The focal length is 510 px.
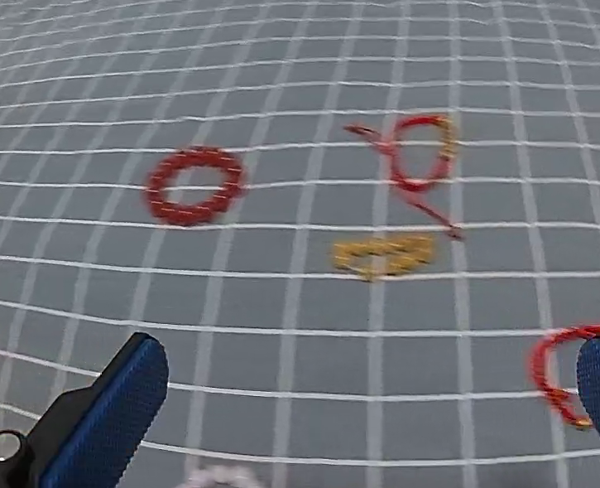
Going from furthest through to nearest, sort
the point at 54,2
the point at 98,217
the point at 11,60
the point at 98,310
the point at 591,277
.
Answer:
the point at 54,2 > the point at 11,60 > the point at 98,217 > the point at 98,310 > the point at 591,277

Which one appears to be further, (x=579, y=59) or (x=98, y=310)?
(x=579, y=59)

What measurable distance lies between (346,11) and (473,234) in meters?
0.298

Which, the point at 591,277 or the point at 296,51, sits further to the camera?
the point at 296,51

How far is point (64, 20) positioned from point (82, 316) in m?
0.456

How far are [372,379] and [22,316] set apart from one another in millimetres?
245

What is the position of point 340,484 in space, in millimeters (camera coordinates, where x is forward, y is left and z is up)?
(243, -17, -125)

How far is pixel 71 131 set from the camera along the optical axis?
0.431 metres

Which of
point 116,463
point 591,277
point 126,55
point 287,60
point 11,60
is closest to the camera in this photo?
point 116,463

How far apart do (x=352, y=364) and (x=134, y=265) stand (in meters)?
0.160

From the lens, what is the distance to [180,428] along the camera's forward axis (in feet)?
0.889

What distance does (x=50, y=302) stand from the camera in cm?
32.8

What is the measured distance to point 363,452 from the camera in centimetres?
25.0

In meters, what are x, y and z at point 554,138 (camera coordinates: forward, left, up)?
(0.341, -0.188, 0.077)

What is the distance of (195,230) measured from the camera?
34.2 cm

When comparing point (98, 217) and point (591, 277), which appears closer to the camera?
point (591, 277)

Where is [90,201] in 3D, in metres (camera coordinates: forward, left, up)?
(0.374, 0.164, 0.030)

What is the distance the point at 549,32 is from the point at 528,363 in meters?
0.336

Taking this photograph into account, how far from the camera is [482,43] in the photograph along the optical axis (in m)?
0.424

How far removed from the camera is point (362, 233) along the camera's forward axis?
32.2cm

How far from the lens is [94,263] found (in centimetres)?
33.9

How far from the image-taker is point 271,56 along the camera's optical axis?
17.71 inches

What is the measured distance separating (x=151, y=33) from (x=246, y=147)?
238 millimetres
